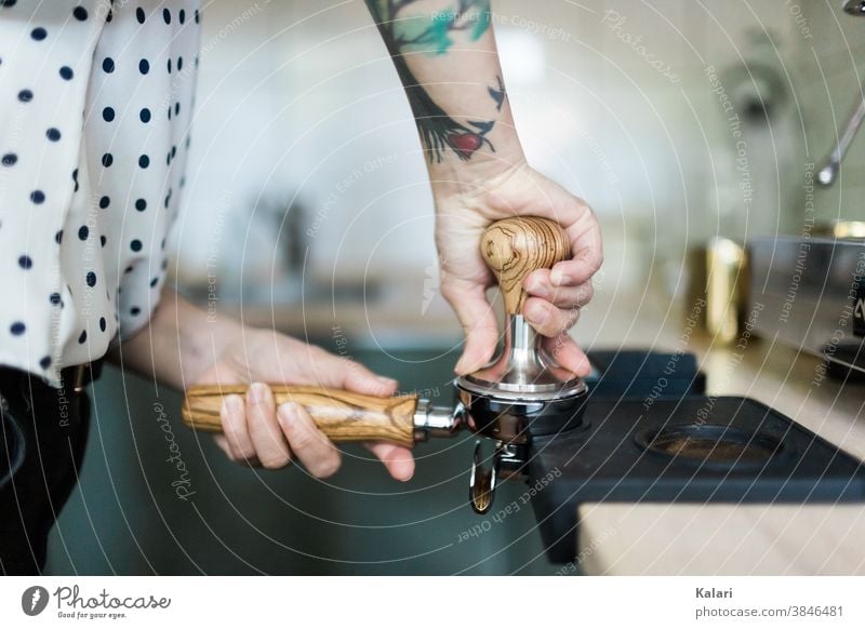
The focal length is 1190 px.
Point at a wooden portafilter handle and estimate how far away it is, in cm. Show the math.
Position in the image: (321, 409)
Edge pixels: (183, 402), (423, 419)
Apparent span = sqrt((423 - 183)^2 + (419 - 402)^2) = 241 px
True span: about 12.0 cm
Distance from the camera = focal length * true span / apparent span = 1190 * 12.0 / 241 = 59.3 cm
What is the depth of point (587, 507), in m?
0.538
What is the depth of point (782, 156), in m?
0.878
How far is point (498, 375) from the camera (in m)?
0.600
